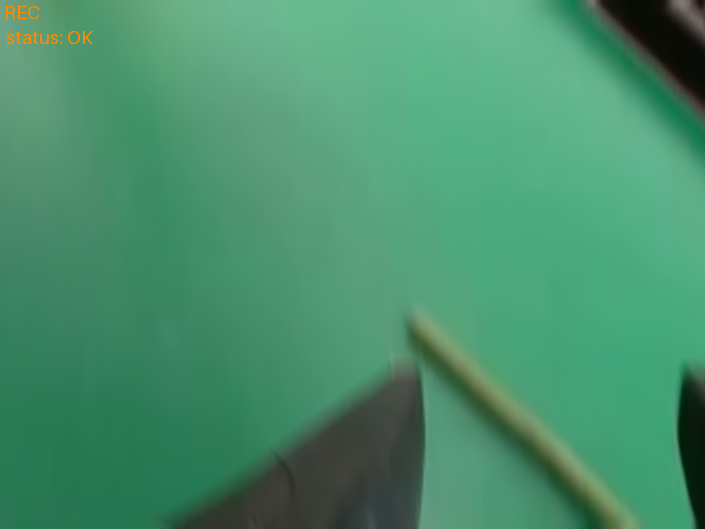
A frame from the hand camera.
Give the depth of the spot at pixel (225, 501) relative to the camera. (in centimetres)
Approximately 7.0 cm.

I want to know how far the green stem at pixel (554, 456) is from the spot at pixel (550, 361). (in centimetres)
Roughly 2.4 cm.

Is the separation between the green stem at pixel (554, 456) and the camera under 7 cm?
nope

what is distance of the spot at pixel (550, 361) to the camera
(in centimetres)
15.6 cm or so.

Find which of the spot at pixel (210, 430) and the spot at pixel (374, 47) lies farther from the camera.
The spot at pixel (374, 47) lies farther out.

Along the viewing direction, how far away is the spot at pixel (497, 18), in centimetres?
It's roughly 23.5 cm from the lens.

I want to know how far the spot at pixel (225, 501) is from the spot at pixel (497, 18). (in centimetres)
Roughly 20.4 cm in a straight line.

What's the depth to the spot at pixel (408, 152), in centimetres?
It's about 19.6 cm away.

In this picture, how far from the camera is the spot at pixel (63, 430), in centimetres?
Roughly 14.8 cm.

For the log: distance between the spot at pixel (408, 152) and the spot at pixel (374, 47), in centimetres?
roughly 4.6 cm

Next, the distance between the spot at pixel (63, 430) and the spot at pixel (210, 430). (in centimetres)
~2.7 cm

